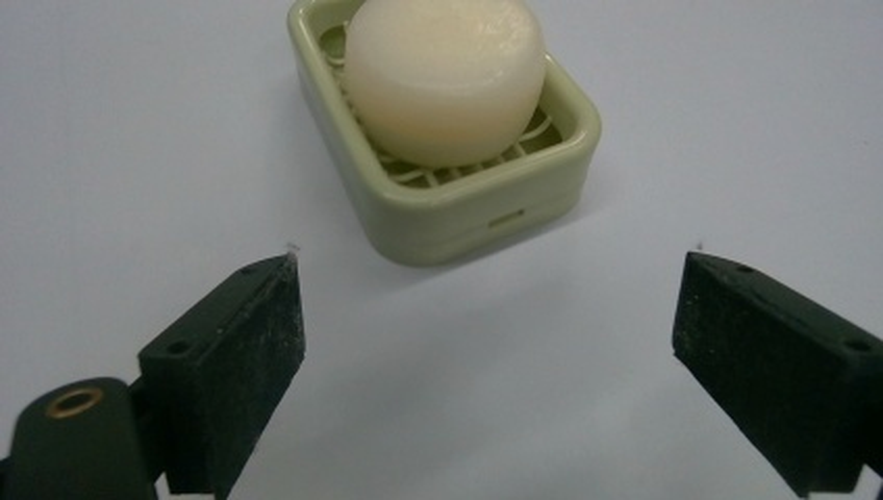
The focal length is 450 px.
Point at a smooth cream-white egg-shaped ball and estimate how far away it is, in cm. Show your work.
Position in the image: (446, 57)
Edges: (344, 83), (542, 83)
Size in pixels = 542 - 344 = 198 px
Real size ~ 6.4 cm
Depth = focal length * real size / size in pixels = 450 * 6.4 / 198 = 14.5 cm
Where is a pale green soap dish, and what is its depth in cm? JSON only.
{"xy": [436, 213], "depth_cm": 13.7}
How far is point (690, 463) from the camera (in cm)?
12.8
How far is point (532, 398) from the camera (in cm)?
13.6
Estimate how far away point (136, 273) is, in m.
0.155
